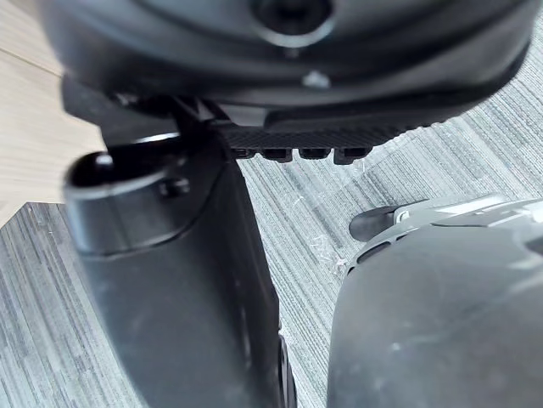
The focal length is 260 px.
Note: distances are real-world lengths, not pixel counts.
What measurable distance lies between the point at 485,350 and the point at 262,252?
9.7cm

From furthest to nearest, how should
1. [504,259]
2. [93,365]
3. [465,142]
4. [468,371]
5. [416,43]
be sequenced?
[93,365] → [465,142] → [504,259] → [468,371] → [416,43]

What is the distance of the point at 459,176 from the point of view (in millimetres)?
532

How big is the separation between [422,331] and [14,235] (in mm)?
1353

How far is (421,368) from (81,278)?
1033 millimetres

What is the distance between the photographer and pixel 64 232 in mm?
863

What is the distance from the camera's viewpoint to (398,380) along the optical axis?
8.2 cm

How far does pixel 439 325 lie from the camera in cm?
9.9

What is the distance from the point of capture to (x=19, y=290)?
940 mm

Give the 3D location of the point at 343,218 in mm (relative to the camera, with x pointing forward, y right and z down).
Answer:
(594, 154, 25)

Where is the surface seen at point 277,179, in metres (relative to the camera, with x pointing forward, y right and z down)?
(0.640, 0.000, -0.070)

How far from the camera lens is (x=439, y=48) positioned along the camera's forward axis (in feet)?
0.12

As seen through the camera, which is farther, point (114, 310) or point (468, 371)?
point (468, 371)

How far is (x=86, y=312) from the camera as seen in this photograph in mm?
825

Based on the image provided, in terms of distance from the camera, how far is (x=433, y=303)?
0.11 metres

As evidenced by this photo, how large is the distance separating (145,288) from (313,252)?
593mm

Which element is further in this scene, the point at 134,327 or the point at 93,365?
the point at 93,365

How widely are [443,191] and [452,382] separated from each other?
53.6cm

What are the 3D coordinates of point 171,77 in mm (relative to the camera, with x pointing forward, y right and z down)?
(39, -16, -20)

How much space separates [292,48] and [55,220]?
113.9 centimetres

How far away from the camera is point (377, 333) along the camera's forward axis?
0.361 ft

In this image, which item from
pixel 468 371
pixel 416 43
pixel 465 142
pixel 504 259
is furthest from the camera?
pixel 465 142
